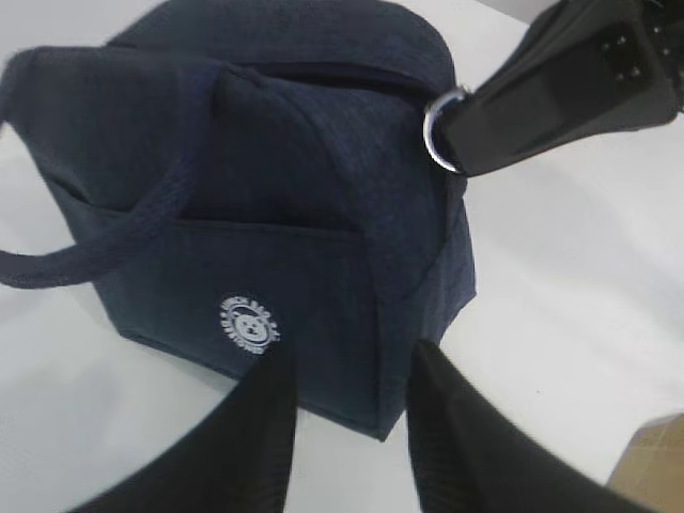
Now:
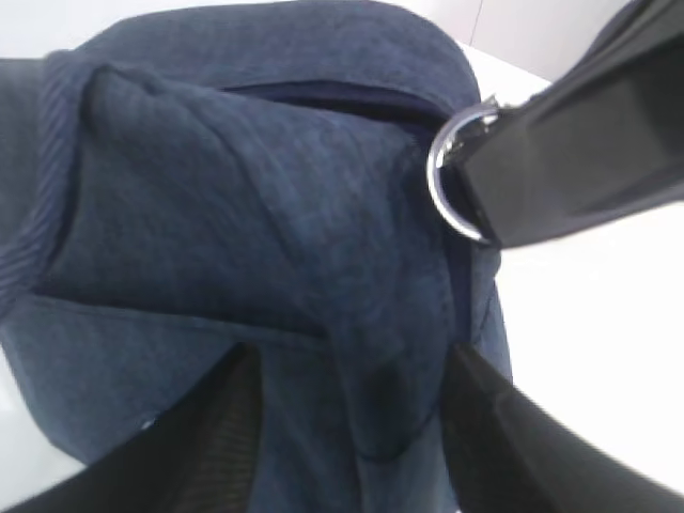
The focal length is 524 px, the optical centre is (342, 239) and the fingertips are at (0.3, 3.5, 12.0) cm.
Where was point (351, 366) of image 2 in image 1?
[375, 248]
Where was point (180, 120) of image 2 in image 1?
[279, 105]
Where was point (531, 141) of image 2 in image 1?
[484, 114]
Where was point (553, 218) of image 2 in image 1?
[496, 158]
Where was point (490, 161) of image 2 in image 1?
[461, 127]
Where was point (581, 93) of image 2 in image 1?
[512, 85]
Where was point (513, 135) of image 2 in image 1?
[474, 111]
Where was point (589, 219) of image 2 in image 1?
[515, 158]
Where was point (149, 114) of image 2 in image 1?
[258, 101]
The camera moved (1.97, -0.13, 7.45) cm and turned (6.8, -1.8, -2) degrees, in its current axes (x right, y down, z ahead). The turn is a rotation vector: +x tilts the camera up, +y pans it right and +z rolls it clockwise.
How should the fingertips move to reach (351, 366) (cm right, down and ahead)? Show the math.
Match in image 1: (375, 248)
Lens distortion: small
Without the rotation = (375, 248) rotated by (-6.8, 1.8, 2) degrees = (391, 312)
Disparity in y = 312 - 366 = -54 px
Pixels from centre = 312 - 239 = 73 px
Depth = (focal length · move down - pixels from centre · move ahead) / disparity = (524 · (-0.13) - 73 · 7.45) / (-54) = (-68.12 - 543.85) / (-54) = -611.97 / (-54) = 11.3 cm
Right of the camera = (x - centre x) · depth / focal length = (351 - 342) · 11.3 / 524 = 0.2 cm
Down from the camera = (y - centre y) · depth / focal length = (366 - 239) · 11.3 / 524 = 2.7 cm
From the fingertips = (right, down, depth) - fingertips = (0.2, 2.7, 11.3) - (0.3, 3.5, 12.0) = (-0.1, -0.8, -0.7) cm
Would closing now pinch that exact spot? yes
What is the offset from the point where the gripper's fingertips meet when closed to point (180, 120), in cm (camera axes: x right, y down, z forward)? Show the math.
Match in image 1: (279, 105)
Lens distortion: small
Without the rotation = (279, 105) rotated by (-6.8, 1.8, 2) degrees = (300, 168)
Disparity in x = 300 - 180 = 120 px
Pixels from centre = 300 - 342 = -42 px
Depth = (focal length · move right - pixels from centre · move ahead) / disparity = (524 · 1.97 - (-42) · 7.45) / 120 = (1032.28 - (-312.9)) / 120 = 1345.18 / 120 = 11.2 cm
Right of the camera = (x - centre x) · depth / focal length = (180 - 342) · 11.2 / 524 = -3.5 cm
Down from the camera = (y - centre y) · depth / focal length = (120 - 239) · 11.2 / 524 = -2.5 cm
From the fingertips = (right, down, depth) - fingertips = (-3.5, -2.5, 11.2) - (0.3, 3.5, 12.0) = (-3.8, -6.0, -0.8) cm
Would closing now pinch that exact spot? no
